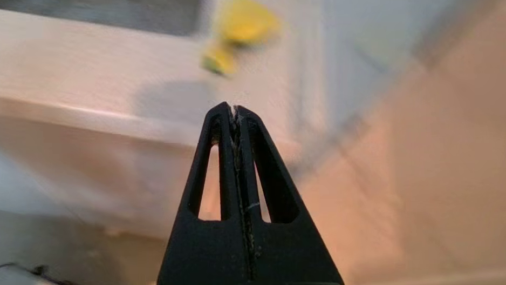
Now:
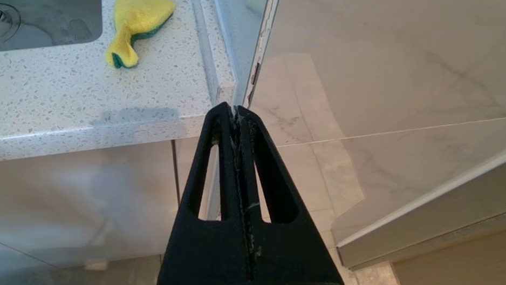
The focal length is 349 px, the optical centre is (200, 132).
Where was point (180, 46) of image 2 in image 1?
[271, 65]
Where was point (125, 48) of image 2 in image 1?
[217, 53]
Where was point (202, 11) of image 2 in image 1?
[305, 37]
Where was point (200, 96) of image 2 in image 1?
[279, 120]
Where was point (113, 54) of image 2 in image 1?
[205, 56]
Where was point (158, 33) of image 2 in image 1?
[253, 46]
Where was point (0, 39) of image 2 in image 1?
[94, 2]
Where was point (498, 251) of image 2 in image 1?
out of view
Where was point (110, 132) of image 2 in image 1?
[183, 131]
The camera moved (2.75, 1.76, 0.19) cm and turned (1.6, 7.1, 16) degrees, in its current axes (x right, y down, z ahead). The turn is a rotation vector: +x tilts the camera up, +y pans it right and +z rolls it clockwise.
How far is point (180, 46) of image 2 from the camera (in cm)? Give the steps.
In image 1: (271, 65)
Lens distortion: small
Corrected for the turn = (271, 65) rotated by (-1.6, -7.1, -16) degrees = (208, 65)
Disparity in x = 208 - 180 = 28 px
Pixels from centre = 208 - 200 = 8 px
Depth = (focal length × move right - pixels from centre × move ahead) / disparity = (349 × 2.75 - 8 × 0.19) / 28 = (959.75 - 1.52) / 28 = 958.23 / 28 = 34.2 cm
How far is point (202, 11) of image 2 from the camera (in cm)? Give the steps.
In image 1: (305, 37)
Lens distortion: small
Corrected for the turn = (305, 37) rotated by (-1.6, -7.1, -16) degrees = (232, 31)
Disparity in x = 232 - 202 = 30 px
Pixels from centre = 232 - 200 = 32 px
Depth = (focal length × move right - pixels from centre × move ahead) / disparity = (349 × 2.75 - 32 × 0.19) / 30 = (959.75 - 6.08) / 30 = 953.67 / 30 = 31.8 cm
